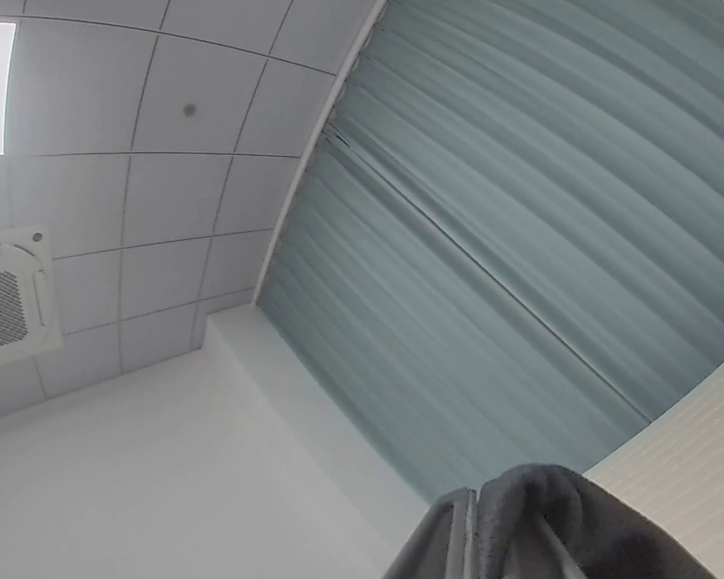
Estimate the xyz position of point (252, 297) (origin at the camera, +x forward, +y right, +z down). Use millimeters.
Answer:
(3489, -968, 71)

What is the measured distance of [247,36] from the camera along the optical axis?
6.041ft

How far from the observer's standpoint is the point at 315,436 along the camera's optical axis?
2.801m

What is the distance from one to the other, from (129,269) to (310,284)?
4.070ft

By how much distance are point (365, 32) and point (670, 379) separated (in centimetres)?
258.3

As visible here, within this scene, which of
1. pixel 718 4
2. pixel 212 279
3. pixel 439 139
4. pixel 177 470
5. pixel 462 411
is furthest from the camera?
pixel 212 279

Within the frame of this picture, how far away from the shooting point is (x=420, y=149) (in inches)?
82.93

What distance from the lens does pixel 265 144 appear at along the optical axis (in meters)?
2.458

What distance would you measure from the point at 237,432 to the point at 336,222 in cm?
174.9

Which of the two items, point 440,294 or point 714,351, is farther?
point 440,294

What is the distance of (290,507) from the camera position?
8.675 feet

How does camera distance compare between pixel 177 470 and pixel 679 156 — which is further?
pixel 177 470

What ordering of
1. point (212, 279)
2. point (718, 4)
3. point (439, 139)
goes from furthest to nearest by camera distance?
1. point (212, 279)
2. point (439, 139)
3. point (718, 4)

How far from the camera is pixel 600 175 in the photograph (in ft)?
4.821

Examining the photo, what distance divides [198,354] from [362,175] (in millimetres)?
2100

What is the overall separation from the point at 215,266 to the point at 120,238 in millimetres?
788

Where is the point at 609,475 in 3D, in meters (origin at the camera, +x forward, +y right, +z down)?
(1.212, 0.918, 0.740)

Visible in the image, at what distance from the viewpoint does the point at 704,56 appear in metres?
1.048

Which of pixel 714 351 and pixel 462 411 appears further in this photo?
pixel 462 411

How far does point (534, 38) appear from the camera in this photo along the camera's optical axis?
1.547m

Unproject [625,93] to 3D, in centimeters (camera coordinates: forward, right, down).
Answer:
(132.0, 109.4, -87.7)

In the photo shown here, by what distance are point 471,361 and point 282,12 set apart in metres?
2.164

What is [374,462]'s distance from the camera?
276.3 centimetres
